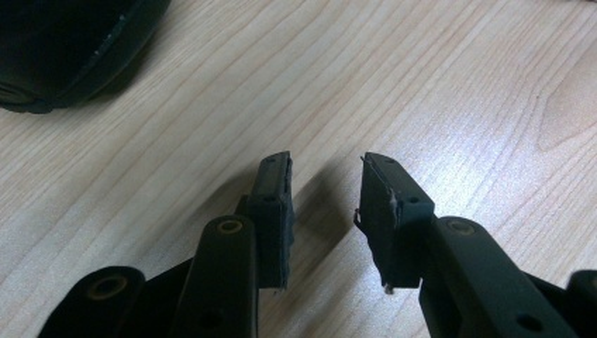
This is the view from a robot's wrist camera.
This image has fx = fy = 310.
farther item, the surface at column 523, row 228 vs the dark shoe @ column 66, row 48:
surface at column 523, row 228
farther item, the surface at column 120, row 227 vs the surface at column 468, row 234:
surface at column 120, row 227
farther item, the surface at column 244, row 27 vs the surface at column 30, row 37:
surface at column 244, row 27
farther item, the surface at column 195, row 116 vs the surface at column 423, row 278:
surface at column 195, row 116
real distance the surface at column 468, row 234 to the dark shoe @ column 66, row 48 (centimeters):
11.3
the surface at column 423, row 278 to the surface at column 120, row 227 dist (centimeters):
10.4
